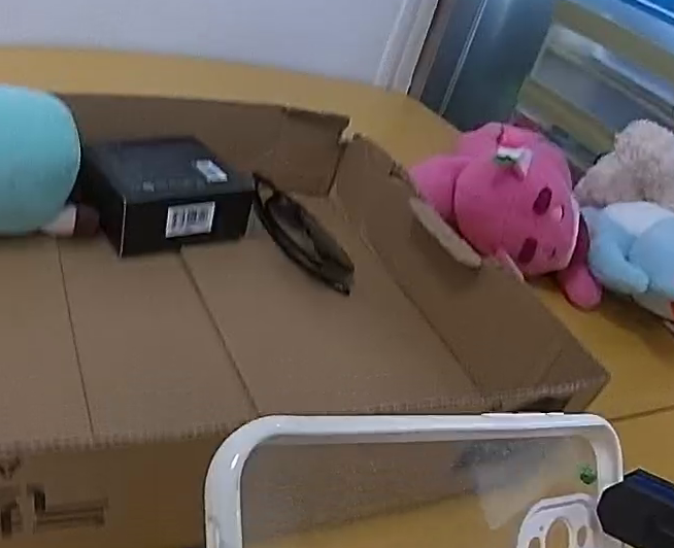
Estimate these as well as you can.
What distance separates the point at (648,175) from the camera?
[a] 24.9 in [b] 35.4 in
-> a
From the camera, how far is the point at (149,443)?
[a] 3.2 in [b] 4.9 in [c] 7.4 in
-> c
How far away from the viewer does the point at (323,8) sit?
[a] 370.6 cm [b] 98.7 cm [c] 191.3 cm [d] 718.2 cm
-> b
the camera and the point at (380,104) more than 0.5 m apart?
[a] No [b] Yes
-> b
